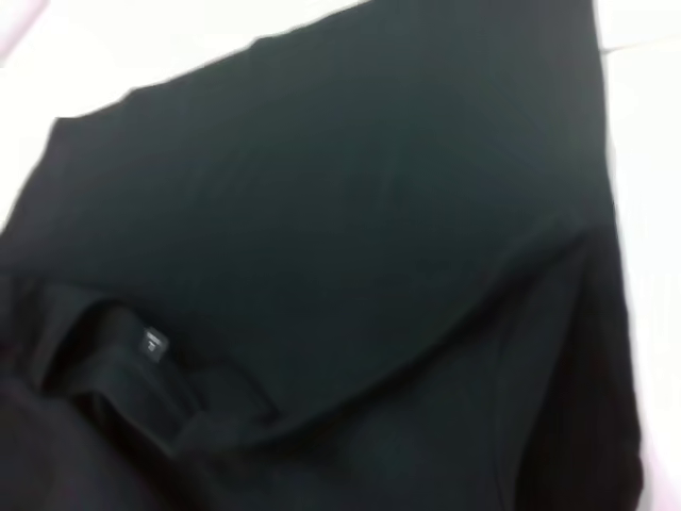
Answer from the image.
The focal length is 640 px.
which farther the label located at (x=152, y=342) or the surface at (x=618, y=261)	the label located at (x=152, y=342)
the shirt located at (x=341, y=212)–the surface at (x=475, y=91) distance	11.0 cm
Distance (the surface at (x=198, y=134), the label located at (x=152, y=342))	19.5 cm
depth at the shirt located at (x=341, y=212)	39.0 cm
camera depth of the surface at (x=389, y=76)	44.1 cm
